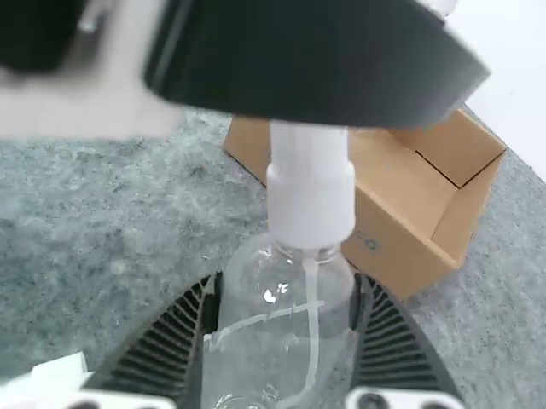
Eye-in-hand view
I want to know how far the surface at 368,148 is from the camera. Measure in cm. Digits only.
31
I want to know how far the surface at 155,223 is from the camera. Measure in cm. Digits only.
21
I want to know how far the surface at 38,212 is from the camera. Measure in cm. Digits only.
19
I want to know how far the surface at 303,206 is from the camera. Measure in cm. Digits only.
10
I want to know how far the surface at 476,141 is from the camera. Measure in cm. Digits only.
30
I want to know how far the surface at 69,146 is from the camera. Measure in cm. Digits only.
22
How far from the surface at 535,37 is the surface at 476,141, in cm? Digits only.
15
